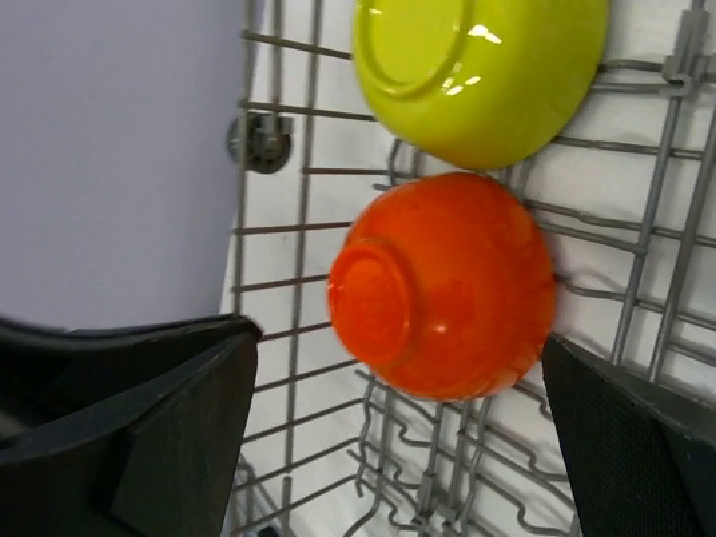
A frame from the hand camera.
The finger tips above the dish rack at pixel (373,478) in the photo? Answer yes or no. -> yes
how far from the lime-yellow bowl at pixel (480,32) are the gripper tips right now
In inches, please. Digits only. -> 4
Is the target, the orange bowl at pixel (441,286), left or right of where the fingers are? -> right
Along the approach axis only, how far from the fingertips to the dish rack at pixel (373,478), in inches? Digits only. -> 1
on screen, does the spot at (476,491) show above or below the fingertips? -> below
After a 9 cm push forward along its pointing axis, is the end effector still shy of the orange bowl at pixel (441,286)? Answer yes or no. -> no
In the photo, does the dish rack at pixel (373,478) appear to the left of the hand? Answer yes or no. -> yes
